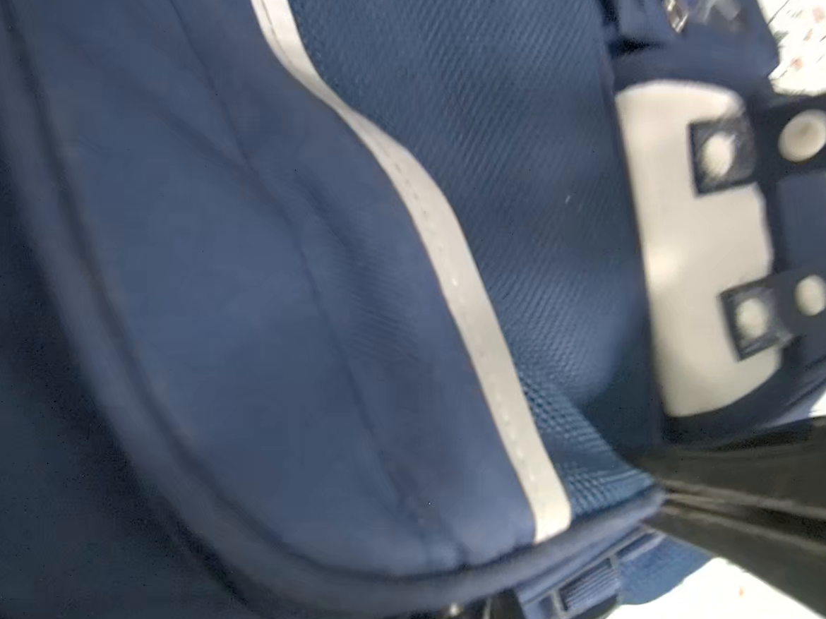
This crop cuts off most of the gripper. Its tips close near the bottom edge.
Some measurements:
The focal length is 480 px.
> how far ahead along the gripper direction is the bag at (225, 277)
1.0 centimetres
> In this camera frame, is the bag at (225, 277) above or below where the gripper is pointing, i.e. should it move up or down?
up
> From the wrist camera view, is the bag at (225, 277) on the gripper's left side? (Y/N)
Y
